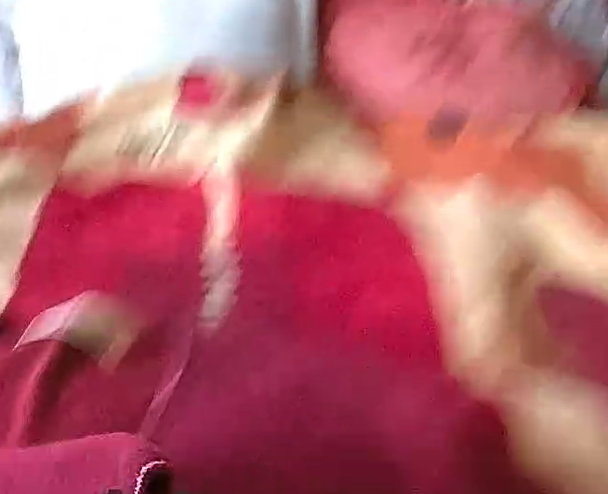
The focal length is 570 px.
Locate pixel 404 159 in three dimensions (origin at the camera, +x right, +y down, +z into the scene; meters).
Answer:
(0.086, -0.074, 0.473)

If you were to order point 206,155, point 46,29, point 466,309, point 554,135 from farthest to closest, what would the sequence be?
point 46,29, point 554,135, point 206,155, point 466,309

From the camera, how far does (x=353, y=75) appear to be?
0.754 metres

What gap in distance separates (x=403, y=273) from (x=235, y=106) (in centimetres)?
22.6

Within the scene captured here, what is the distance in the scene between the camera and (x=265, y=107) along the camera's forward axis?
0.466 m

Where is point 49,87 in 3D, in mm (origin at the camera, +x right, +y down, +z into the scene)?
(-320, -225, 695)

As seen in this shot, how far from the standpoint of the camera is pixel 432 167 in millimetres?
452

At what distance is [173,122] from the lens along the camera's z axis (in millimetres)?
468

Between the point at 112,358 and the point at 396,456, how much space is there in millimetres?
114

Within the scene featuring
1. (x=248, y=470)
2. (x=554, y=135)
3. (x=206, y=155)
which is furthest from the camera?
(x=554, y=135)

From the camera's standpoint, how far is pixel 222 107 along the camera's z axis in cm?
48.0

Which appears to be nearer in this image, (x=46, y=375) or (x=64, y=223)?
(x=46, y=375)

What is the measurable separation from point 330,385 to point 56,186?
29.2 cm

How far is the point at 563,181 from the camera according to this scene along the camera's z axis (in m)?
0.461

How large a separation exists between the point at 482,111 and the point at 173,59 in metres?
0.380

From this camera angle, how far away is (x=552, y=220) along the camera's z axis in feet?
1.302

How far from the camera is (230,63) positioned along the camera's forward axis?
69.0 centimetres

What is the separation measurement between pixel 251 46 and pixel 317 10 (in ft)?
0.460

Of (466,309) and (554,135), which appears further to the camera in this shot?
(554,135)

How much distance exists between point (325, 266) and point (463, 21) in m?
0.584

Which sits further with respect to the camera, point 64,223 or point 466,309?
point 64,223

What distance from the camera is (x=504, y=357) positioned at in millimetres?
294

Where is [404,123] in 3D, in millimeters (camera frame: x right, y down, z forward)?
(98, -116, 530)
